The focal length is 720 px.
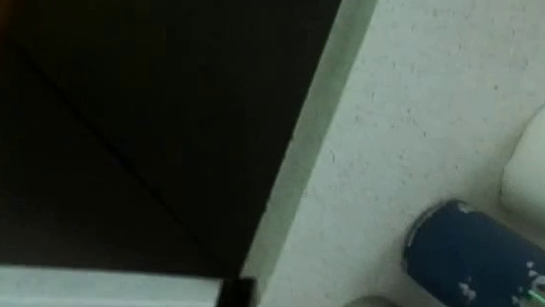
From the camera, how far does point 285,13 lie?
0.52m

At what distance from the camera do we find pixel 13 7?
3.649 feet

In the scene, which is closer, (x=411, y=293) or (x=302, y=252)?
(x=302, y=252)

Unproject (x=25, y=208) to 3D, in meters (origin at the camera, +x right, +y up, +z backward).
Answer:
(-0.180, -0.041, -0.536)

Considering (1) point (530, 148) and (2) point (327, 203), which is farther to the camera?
(1) point (530, 148)

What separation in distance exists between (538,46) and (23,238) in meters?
0.39

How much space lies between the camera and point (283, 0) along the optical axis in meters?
0.52

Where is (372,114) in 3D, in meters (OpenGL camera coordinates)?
(0.066, 0.025, -0.470)

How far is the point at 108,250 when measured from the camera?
19.74 inches

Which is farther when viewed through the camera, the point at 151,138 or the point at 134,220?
the point at 151,138

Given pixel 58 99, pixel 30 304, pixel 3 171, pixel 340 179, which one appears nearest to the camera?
pixel 30 304

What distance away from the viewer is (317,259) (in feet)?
1.62

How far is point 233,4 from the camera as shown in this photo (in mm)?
579

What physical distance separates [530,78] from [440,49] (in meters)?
0.10

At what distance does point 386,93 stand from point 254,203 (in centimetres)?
12.0

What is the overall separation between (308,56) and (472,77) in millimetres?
118

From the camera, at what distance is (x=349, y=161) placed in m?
0.48

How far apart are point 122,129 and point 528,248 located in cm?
40.5

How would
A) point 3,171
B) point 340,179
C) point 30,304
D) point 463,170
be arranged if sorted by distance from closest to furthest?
point 30,304 < point 340,179 < point 463,170 < point 3,171

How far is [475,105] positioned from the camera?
517mm

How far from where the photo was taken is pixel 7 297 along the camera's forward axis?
0.39m

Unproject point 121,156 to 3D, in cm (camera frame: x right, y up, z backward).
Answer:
(-14.4, -0.4, -70.1)

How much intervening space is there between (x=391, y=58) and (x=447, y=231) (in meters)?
0.14
